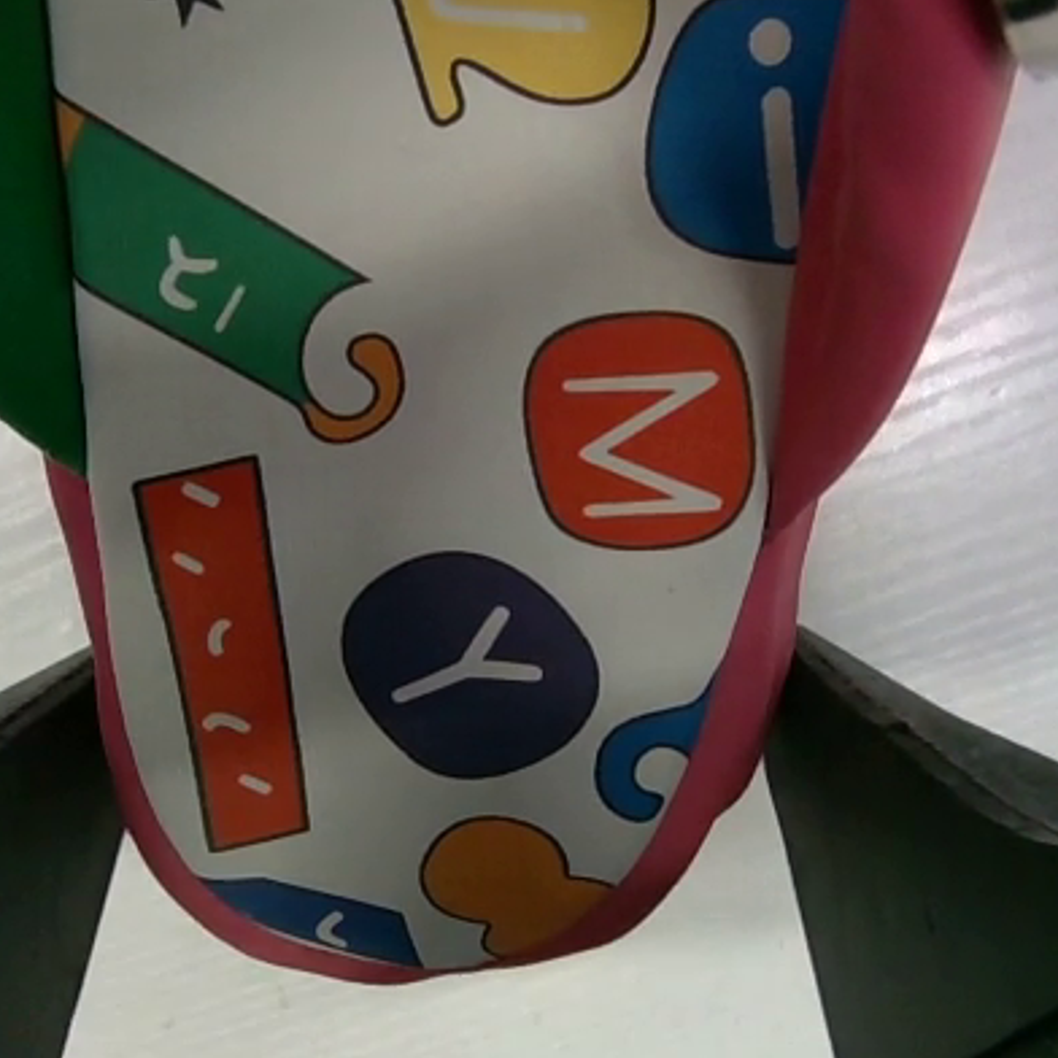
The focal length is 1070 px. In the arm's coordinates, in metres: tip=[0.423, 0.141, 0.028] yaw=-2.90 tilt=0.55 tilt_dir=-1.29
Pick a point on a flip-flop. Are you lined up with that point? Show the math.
Flip-flop: pixel (479, 392)
Where the gripper would land: (451, 652)
Offset right in the image ≈ 0.006 m
Offset up in the image ≈ 0.045 m
Image right, in the arm's axes = (cos(yaw), sin(yaw)) = (cos(-2.90), sin(-2.90)) = (-0.971, -0.239)
Image up, in the arm's axes = (-sin(yaw), cos(yaw)) = (0.239, -0.971)
Move = offset right * image right + offset up * image up = 0.006 * (-0.971, -0.239) + 0.045 * (0.239, -0.971) = (0.005, -0.045) m
Target = tip + move = (0.423, 0.141) + (0.005, -0.045) = (0.428, 0.096) m
Length of the move = sqrt(0.005^2 + (-0.045)^2) = 0.045 m
Lined up (within 0.02 m)? 0.045 >= 0.02, so no
